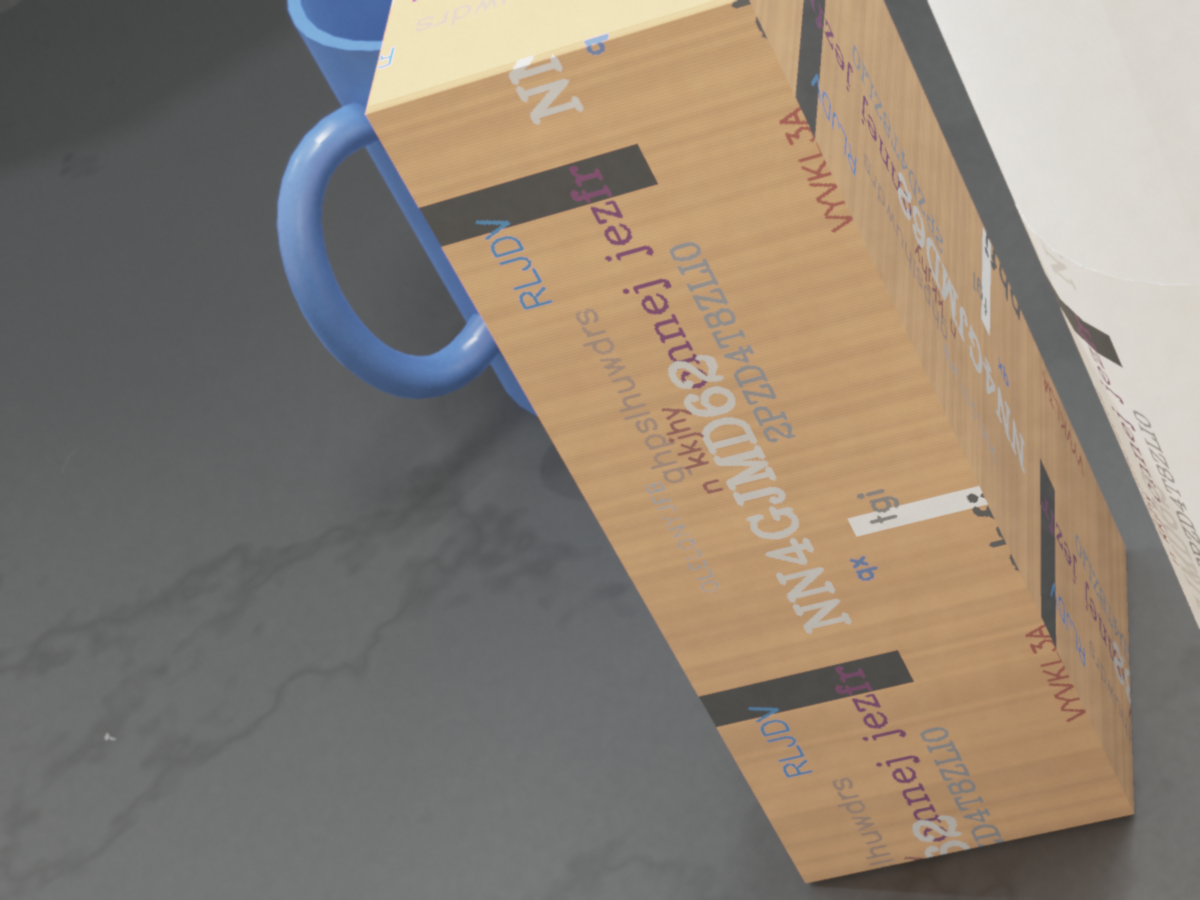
Query: Depth estimate for the spot at pixel column 1026, row 749, please. Measure in inches. Roughly is fine.
Result: about 25 inches
Query: Camera distance of the spot at pixel column 1153, row 720 (inches)? Roughly is fine.
Result: about 26 inches
Query: Calculate the distance from the spot at pixel column 987, row 251 to the spot at pixel column 1119, row 682. Measure in inches. Roughly is fine.
Result: about 3 inches
Query: Find the distance between the spot at pixel column 1119, row 682 and the camera. Measure in inches. Roughly is fine.
Result: about 26 inches
Query: The spot at pixel column 947, row 71 vs the spot at pixel column 672, row 181: how much deeper into the scene is the first (inches)? Roughly is fine.
Result: about 12 inches
Query: Estimate how far from the lens the spot at pixel column 987, row 251 is. Measure in inches. Roughly is fine.
Result: about 25 inches
Query: What distance separates the spot at pixel column 253, row 441 from the camera (inches)? Roughly is fine.
Result: about 33 inches
